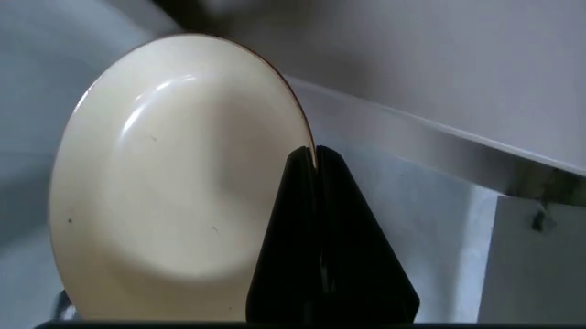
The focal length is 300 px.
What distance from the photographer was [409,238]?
619mm

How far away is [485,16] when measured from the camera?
0.253m

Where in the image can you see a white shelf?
[430,137]

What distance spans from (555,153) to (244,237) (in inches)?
9.77

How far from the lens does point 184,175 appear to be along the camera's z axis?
6.92 inches

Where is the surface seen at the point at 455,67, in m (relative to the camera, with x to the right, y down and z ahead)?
(0.140, -0.084, 0.257)

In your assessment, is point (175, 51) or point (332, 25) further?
point (332, 25)

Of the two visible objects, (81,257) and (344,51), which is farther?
(344,51)

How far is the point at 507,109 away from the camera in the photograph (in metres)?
0.246

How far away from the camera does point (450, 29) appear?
0.851ft

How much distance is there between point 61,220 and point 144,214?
0.041m

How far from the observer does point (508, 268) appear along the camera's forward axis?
17.71 inches

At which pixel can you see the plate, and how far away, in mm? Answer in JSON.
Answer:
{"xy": [174, 174], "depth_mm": 176}

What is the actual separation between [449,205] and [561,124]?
14.69 inches

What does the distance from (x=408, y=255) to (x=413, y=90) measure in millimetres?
461

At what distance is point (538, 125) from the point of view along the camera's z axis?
24.0 centimetres

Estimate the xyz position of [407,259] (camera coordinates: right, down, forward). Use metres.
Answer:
(0.240, 0.199, 0.626)

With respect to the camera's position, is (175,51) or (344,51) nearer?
(175,51)

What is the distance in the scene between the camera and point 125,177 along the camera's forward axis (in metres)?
0.178
